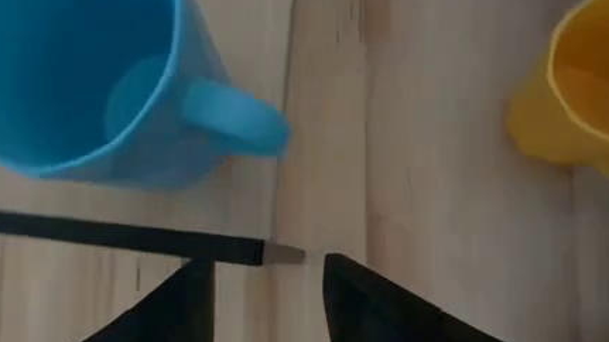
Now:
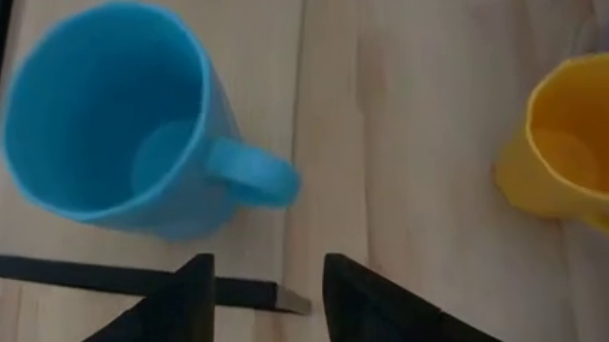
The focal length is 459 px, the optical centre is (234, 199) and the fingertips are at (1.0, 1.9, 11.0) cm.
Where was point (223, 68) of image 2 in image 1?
out of view
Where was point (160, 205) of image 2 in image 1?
[128, 158]
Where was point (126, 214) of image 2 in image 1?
[85, 168]
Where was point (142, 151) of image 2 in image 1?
[116, 94]
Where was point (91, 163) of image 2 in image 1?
[52, 107]
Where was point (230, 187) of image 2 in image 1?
[211, 134]
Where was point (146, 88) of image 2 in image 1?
[115, 19]
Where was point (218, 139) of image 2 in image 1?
[194, 82]
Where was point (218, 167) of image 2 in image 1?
[194, 113]
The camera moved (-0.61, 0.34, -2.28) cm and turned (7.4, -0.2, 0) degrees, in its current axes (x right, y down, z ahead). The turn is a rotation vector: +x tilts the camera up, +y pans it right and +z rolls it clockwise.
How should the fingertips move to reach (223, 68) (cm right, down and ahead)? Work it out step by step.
Match in image 1: out of view, so can't triangulate
Depth by eye: about 26.1 cm
Right of the camera = (x - centre x) * depth / focal length = (223 - 234) * 26.1 / 459 = -0.6 cm
Down from the camera = (y - centre y) * depth / focal length = (68 - 199) * 26.1 / 459 = -7.4 cm
From the fingertips = (right, down, depth) - fingertips = (-0.6, -7.4, 26.1) - (1.0, 1.9, 11.0) = (-1.6, -9.3, 15.1) cm
Would the fingertips close on that exact spot? no
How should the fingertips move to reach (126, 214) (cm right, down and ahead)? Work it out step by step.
Match in image 1: (85, 168)
Lens distortion: small
Corrected for the turn = (85, 168) rotated by (-7.4, 0.2, 0) degrees = (87, 227)
Parallax in x = 87 - 126 = -39 px
Pixels from centre = 87 - 234 = -147 px
Depth = (focal length * move right - pixels from centre * move ahead) / parallax = (459 * (-0.61) - (-147) * (-2.28)) / (-39) = (-279.99 - 335.16) / (-39) = -615.15 / (-39) = 15.8 cm
Right of the camera = (x - centre x) * depth / focal length = (126 - 234) * 15.8 / 459 = -3.7 cm
Down from the camera = (y - centre y) * depth / focal length = (214 - 199) * 15.8 / 459 = 0.5 cm
From the fingertips = (right, down, depth) - fingertips = (-3.7, 0.5, 15.8) - (1.0, 1.9, 11.0) = (-4.7, -1.4, 4.8) cm
Would the fingertips close on that exact spot? no
